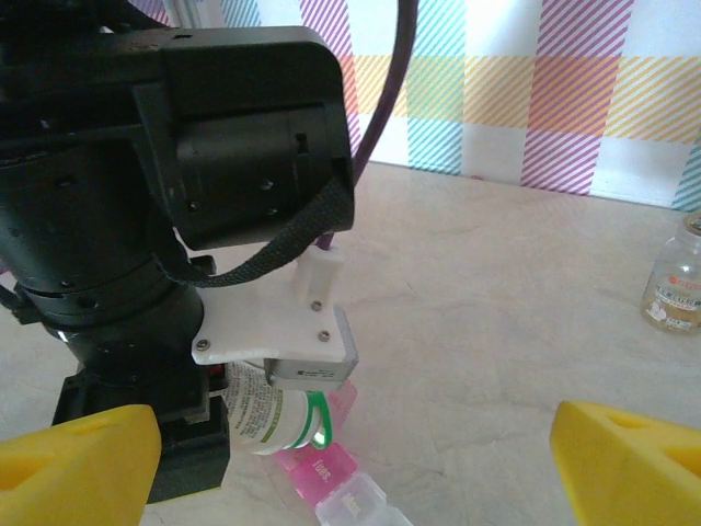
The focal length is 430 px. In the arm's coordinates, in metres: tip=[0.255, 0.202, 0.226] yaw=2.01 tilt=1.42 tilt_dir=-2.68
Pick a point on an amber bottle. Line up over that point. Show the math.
Amber bottle: pixel (676, 287)
Spot straight below the gripper: below the image
Error right in the image ≈ 0.243 m
Error up in the image ≈ 0.215 m
Image right, in the arm's axes = (cos(yaw), sin(yaw)) = (cos(2.01), sin(2.01)) = (-0.425, 0.905)
Image up, in the arm's axes = (-sin(yaw), cos(yaw)) = (-0.905, -0.425)
Move = error right * image right + error up * image up = 0.243 * (-0.425, 0.905) + 0.215 * (-0.905, -0.425) = (-0.298, 0.129) m
Goal = tip + move = (0.255, 0.202) + (-0.298, 0.129) = (-0.043, 0.331) m
Distance to move = sqrt((-0.298)^2 + 0.129^2) = 0.325 m
Already lined up (within 0.02 m)? 0.325 >= 0.02, so no
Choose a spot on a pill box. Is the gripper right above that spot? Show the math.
Pill box: pixel (323, 475)
Spot straight below the gripper: below the image
Error right in the image ≈ -0.041 m
Error up in the image ≈ 0.097 m
Image right, in the arm's axes = (cos(yaw), sin(yaw)) = (cos(2.01), sin(2.01)) = (-0.425, 0.905)
Image up, in the arm's axes = (-sin(yaw), cos(yaw)) = (-0.905, -0.425)
Move = error right * image right + error up * image up = -0.041 * (-0.425, 0.905) + 0.097 * (-0.905, -0.425) = (-0.070, -0.078) m
Goal = tip + move = (0.255, 0.202) + (-0.070, -0.078) = (0.185, 0.124) m
Distance to move = sqrt((-0.070)^2 + (-0.078)^2) = 0.105 m
Lined up (within 0.02 m)? 0.105 >= 0.02, so no
